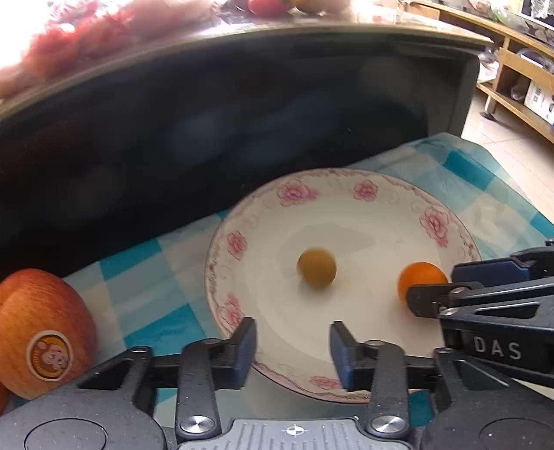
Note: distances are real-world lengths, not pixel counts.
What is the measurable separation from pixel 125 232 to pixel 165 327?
8.8cm

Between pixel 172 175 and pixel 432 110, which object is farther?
pixel 432 110

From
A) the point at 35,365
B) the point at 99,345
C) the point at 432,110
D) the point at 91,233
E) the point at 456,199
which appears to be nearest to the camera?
the point at 35,365

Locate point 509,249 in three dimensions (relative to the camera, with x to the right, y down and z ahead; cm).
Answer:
(19.3, 1.6, 22.0)

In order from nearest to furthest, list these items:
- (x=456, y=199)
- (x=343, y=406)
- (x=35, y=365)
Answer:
(x=35, y=365), (x=343, y=406), (x=456, y=199)

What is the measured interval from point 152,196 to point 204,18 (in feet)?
0.522

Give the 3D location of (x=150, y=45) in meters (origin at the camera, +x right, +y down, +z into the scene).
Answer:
(-0.082, -0.116, 0.175)

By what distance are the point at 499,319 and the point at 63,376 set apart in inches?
7.88

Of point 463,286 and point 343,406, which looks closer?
point 463,286

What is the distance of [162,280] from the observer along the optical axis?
0.226 meters

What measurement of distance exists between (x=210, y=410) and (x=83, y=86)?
0.192 metres

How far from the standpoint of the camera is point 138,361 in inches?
3.38

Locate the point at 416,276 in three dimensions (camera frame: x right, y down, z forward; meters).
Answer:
(0.082, 0.029, 0.176)

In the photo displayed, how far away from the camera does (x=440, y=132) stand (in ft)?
1.033

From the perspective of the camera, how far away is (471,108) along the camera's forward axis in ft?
3.496

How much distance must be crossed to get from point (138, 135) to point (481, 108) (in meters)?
1.307

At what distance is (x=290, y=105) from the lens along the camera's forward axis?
0.781 feet

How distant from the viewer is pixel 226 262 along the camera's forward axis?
203mm

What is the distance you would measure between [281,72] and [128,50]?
10.8cm

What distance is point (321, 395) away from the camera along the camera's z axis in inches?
5.34

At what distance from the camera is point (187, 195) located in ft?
0.819

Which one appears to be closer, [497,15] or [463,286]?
[463,286]

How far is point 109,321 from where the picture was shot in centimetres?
20.1
